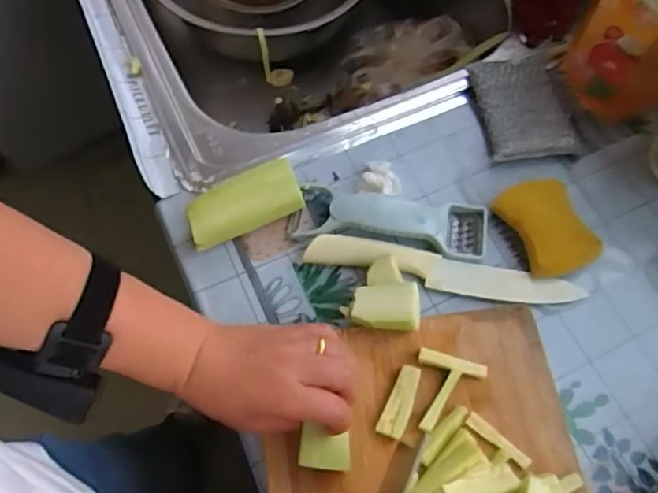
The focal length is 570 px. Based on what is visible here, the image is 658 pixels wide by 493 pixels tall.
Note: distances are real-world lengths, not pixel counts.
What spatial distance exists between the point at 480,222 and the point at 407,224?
7.5 centimetres

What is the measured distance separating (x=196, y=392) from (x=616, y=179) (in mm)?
452

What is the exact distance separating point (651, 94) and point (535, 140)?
133 millimetres

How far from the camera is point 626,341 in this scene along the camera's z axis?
1.628ft

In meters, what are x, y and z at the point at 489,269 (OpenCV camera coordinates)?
(0.147, 0.021, 0.520)

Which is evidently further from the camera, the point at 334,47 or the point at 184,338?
the point at 334,47

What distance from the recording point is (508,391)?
1.507 feet

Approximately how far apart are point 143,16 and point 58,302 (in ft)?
1.429

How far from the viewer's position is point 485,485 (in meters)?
0.403

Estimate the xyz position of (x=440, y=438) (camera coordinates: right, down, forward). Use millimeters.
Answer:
(86, 148, 440)

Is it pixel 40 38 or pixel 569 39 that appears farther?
pixel 40 38

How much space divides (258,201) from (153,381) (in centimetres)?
18.8

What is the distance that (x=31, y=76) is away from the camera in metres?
1.068

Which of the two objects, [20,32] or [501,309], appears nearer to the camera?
[501,309]

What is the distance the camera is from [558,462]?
0.436m

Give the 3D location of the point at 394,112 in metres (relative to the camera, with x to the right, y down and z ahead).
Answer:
(0.068, -0.140, 0.595)

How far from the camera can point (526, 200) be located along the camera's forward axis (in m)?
0.528

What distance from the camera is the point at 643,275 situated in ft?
1.723

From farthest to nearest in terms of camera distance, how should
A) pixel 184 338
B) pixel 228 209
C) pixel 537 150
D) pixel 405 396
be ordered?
pixel 537 150
pixel 228 209
pixel 405 396
pixel 184 338

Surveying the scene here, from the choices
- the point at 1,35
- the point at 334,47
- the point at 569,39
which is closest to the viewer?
the point at 569,39

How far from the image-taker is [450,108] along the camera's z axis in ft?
1.990

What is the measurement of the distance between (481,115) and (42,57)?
2.738 ft

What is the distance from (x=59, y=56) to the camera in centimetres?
105.1
